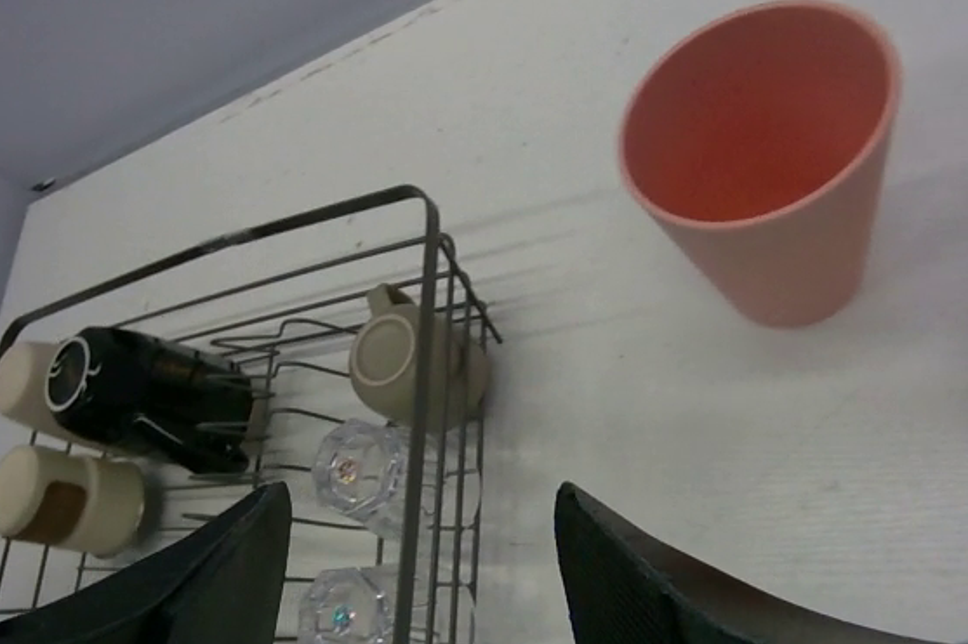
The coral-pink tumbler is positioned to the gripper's right.
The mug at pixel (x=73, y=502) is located 40.6 centimeters from the end effector's fingertips.
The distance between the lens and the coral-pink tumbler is 28.0 centimeters.
